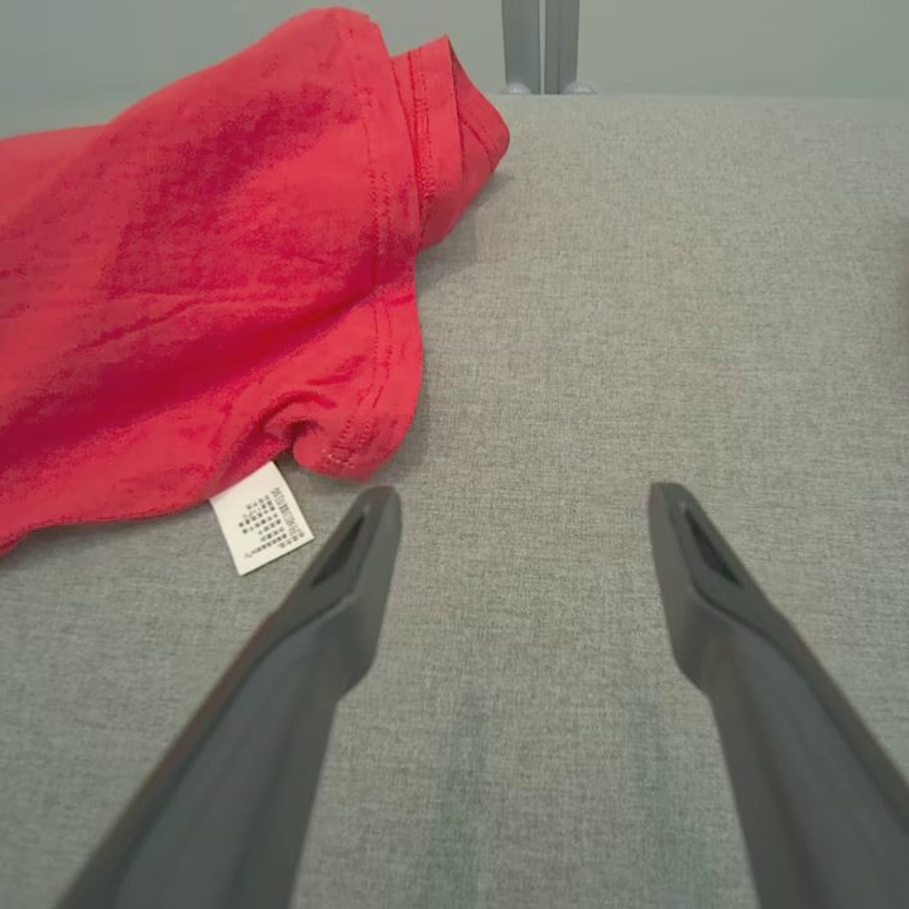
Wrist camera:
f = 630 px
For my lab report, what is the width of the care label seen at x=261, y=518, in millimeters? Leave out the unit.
26
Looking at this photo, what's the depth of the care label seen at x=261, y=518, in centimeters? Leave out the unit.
20.8
